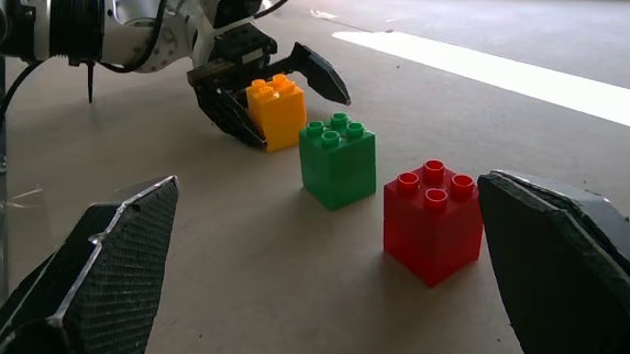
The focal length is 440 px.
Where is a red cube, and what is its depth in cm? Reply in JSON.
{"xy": [431, 220], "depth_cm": 17.5}
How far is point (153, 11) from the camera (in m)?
0.379
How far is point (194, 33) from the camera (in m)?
0.369
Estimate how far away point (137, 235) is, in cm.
7.9
